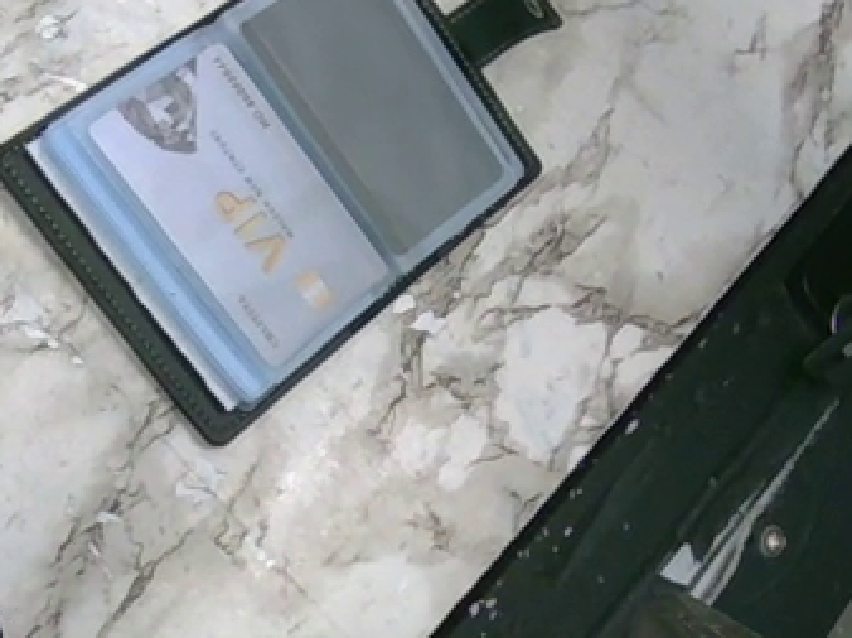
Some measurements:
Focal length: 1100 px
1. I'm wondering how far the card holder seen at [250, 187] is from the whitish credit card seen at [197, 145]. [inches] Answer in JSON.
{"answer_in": 0.8}
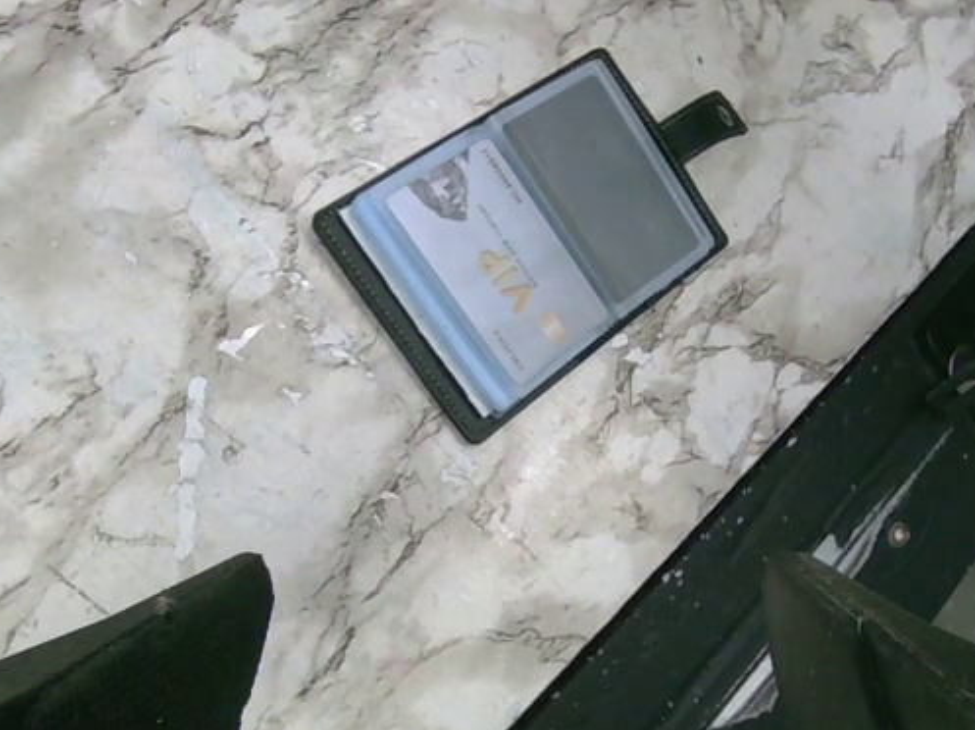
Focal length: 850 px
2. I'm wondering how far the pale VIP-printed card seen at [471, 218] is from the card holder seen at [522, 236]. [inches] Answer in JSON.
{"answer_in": 0.9}
